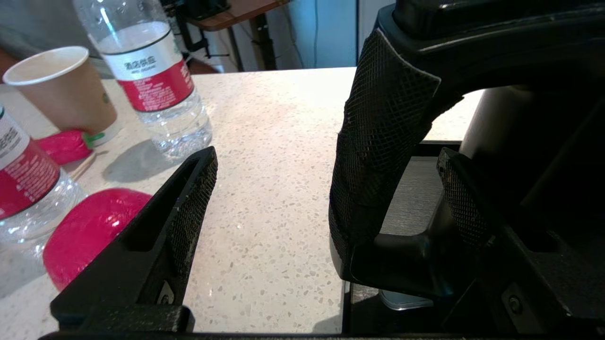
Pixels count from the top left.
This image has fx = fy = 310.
Input: Distance of the tan paper cup seen at (61,88) from camera < 5.9 in?
Output: nope
Input: Can you tell me which is farther away, the spot at pixel (149,91) or the spot at pixel (419,87)?
Output: spot at pixel (149,91)
Input: How far into the scene is the spot at pixel (333,119), counting from the camera, in inches? A rough figure will do. Digits only.
Output: 14
